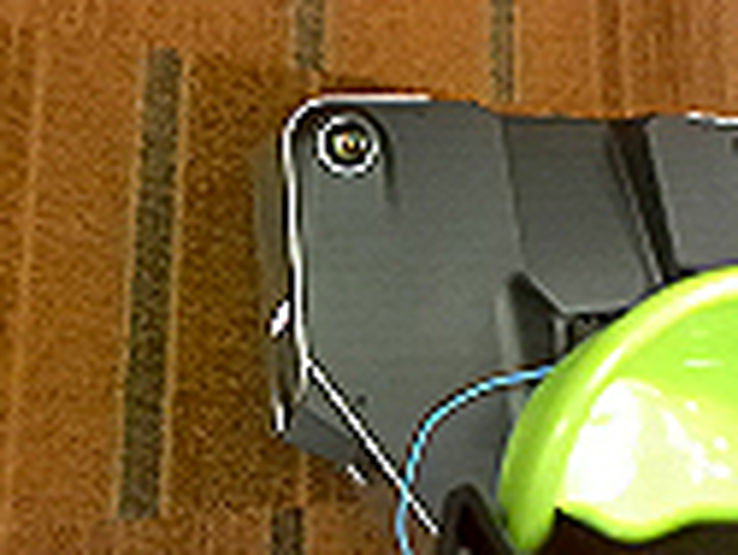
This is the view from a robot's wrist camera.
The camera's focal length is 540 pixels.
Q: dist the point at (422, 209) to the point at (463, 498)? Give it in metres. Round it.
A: ~0.40m
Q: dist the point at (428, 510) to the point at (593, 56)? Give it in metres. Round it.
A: ~0.86m
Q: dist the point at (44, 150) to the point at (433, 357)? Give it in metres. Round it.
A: ~0.57m
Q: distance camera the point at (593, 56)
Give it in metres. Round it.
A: I'd say 0.95m.
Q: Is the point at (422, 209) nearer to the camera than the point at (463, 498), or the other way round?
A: The point at (463, 498), by the look of it.
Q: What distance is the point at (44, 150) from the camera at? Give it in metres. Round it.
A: Roughly 0.71m from the viewpoint.
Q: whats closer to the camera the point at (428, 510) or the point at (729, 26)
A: The point at (428, 510), it seems.
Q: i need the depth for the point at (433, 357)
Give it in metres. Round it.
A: About 0.49m.
